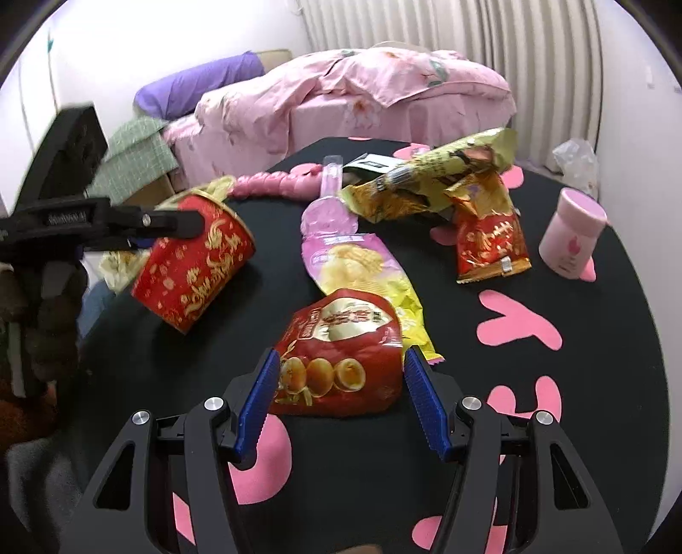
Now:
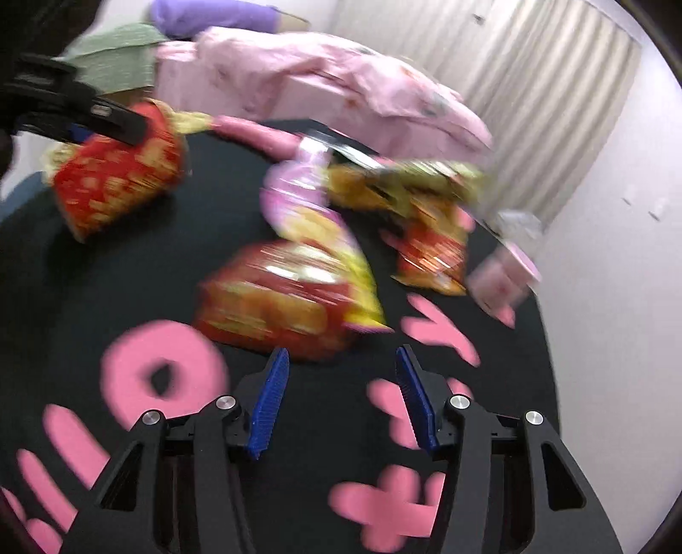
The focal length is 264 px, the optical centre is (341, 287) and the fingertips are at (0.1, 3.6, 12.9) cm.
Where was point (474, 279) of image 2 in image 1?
[544, 243]
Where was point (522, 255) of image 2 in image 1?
[580, 197]
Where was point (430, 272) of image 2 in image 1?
[484, 262]
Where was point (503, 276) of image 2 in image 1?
[567, 231]
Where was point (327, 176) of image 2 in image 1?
[353, 199]
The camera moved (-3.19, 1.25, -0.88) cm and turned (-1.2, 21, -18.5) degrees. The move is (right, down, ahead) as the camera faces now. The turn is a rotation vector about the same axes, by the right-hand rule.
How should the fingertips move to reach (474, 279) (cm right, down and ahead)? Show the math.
Same point in image 1: (544, 243)
Lens distortion: too large to triangulate
Estimated depth ≈ 26.1 cm
Right of the camera ≈ 14.5 cm
Down from the camera ≈ -0.8 cm
From the fingertips = (right, down, depth) − fingertips = (14.5, -0.8, 26.1) − (0.1, 3.6, 12.9) = (14.4, -4.4, 13.2) cm
Between the fingers? no
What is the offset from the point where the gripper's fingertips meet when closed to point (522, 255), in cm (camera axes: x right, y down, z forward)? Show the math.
Same point in image 1: (580, 197)
Lens distortion: too large to triangulate
Estimated depth ≈ 22.6 cm
Right of the camera ≈ 18.9 cm
Down from the camera ≈ -3.3 cm
From the fingertips = (right, down, depth) − fingertips = (18.9, -3.3, 22.6) − (0.1, 3.6, 12.9) = (18.8, -6.9, 9.7) cm
Between the fingers? no
